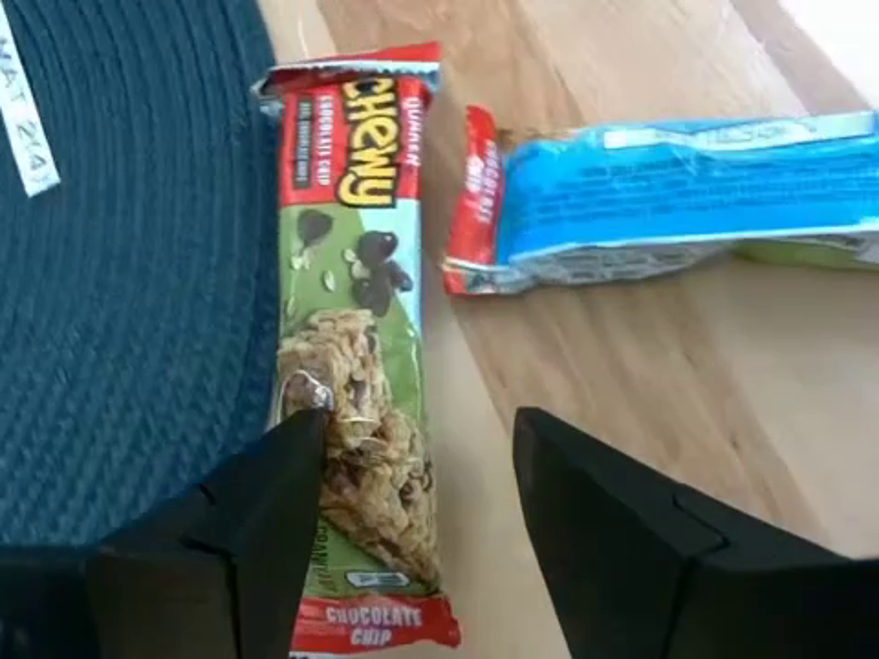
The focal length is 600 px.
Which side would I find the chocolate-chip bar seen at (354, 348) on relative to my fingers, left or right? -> To grasp the chocolate-chip bar seen at (354, 348), the jaws have to slide left.
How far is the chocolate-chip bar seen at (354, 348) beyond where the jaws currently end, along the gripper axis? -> For the fingertips to be even with the chocolate-chip bar seen at (354, 348), the arm must advance 0.8 centimetres.
